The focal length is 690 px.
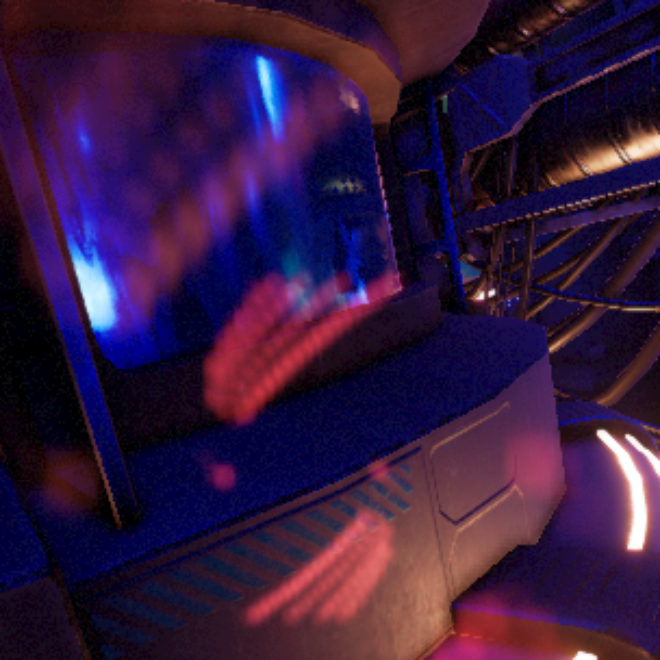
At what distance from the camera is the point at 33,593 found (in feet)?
3.97

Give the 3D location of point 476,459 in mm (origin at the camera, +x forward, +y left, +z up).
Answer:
(2280, -486, -442)

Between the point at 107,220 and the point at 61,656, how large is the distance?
1.47 meters

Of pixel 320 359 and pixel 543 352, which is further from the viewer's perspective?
pixel 543 352

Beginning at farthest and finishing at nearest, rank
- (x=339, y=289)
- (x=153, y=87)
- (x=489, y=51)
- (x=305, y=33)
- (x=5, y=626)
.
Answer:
(x=489, y=51) > (x=339, y=289) > (x=305, y=33) > (x=153, y=87) > (x=5, y=626)

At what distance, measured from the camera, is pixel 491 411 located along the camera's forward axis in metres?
2.38

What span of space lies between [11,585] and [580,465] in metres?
2.94

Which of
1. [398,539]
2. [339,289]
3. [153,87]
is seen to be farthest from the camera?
[339,289]

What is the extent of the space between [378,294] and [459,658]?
6.23 ft

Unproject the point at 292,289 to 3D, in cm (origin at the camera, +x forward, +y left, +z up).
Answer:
(279, 15, 13)

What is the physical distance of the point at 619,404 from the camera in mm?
32215

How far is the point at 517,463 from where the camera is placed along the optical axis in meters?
2.54

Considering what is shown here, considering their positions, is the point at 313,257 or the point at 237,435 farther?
the point at 313,257

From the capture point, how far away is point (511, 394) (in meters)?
2.57

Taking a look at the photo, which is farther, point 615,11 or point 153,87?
point 615,11

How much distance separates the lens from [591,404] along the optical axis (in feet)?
14.1

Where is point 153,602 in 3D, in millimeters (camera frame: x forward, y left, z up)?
(1462, 399, -615)

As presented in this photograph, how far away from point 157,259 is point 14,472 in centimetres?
89

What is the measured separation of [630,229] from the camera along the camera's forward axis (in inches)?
1250

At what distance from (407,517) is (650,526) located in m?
1.21

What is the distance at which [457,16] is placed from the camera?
399 cm

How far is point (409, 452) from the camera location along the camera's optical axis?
6.62 ft

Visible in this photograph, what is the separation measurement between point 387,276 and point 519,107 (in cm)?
450
